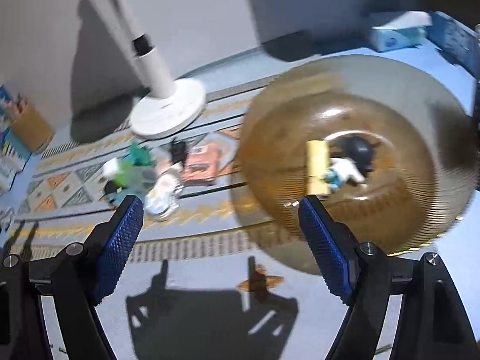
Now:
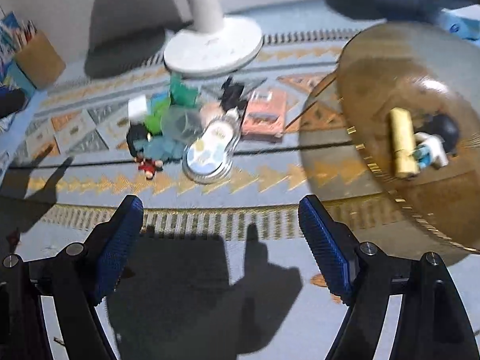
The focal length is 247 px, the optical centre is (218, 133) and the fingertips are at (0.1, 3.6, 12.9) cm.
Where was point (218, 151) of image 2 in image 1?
[166, 197]
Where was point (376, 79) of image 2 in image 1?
[294, 118]
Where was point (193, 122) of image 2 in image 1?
[149, 176]
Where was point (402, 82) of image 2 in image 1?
[320, 115]
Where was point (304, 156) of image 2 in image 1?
[233, 193]
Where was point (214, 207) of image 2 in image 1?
[166, 237]
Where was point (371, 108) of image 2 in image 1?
[291, 144]
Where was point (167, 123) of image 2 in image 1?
[132, 178]
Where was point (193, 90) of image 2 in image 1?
[149, 151]
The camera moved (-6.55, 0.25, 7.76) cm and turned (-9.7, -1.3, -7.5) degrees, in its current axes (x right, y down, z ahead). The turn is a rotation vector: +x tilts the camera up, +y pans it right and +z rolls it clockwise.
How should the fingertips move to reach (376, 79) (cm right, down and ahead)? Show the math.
Match in image 1: (294, 118)
Lens distortion: too large to triangulate
Estimated depth ≈ 23.1 cm
Right of the camera ≈ 17.8 cm
Down from the camera ≈ -6.1 cm
From the fingertips = (right, down, depth) - fingertips = (17.8, -6.1, 23.1) - (0.1, 3.6, 12.9) = (17.7, -9.7, 10.2) cm
If I closed now, would that point be between the fingertips? no
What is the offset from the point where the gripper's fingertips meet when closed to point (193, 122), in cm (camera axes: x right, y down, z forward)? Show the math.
Match in image 1: (149, 176)
Lens distortion: too large to triangulate
Estimated depth ≈ 24.7 cm
Right of the camera = (x - centre x) * depth / focal length = (193 - 218) * 24.7 / 247 = -2.5 cm
Down from the camera = (y - centre y) * depth / focal length = (122 - 133) * 24.7 / 247 = -1.1 cm
From the fingertips = (right, down, depth) - fingertips = (-2.5, -1.1, 24.7) - (0.1, 3.6, 12.9) = (-2.6, -4.7, 11.8) cm
If I closed now, would that point be between the fingertips? no
